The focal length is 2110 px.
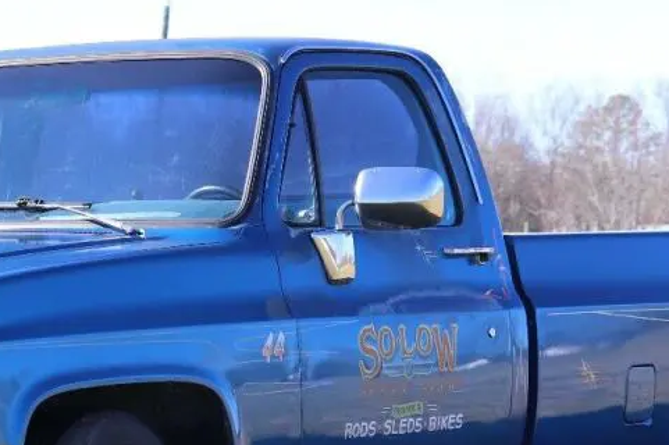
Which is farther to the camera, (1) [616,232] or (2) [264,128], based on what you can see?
(1) [616,232]

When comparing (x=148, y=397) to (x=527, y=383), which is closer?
(x=148, y=397)

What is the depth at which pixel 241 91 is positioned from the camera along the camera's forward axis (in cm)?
660

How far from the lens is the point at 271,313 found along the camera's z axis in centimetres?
625

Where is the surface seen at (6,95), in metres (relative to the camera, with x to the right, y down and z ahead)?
(-1.07, -0.42, 6.87)

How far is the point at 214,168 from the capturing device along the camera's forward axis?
6.48 meters

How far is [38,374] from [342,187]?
1.62 meters

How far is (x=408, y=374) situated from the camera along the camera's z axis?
6.75 metres

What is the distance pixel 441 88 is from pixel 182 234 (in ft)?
5.13

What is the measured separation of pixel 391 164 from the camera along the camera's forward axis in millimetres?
7149

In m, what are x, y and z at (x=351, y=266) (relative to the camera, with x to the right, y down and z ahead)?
(0.05, 0.14, 6.59)

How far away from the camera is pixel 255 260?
6.27 metres

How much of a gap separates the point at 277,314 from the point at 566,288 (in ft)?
5.20

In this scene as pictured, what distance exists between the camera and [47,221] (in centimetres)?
636

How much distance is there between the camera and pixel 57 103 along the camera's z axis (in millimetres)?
6759

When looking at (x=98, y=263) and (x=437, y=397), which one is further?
(x=437, y=397)

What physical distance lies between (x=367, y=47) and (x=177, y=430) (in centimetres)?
165

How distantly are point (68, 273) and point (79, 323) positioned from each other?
0.14 m

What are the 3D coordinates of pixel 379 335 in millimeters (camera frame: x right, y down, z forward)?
(139, 355, 6658)

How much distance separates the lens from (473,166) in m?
7.43

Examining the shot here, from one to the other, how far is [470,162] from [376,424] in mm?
1230
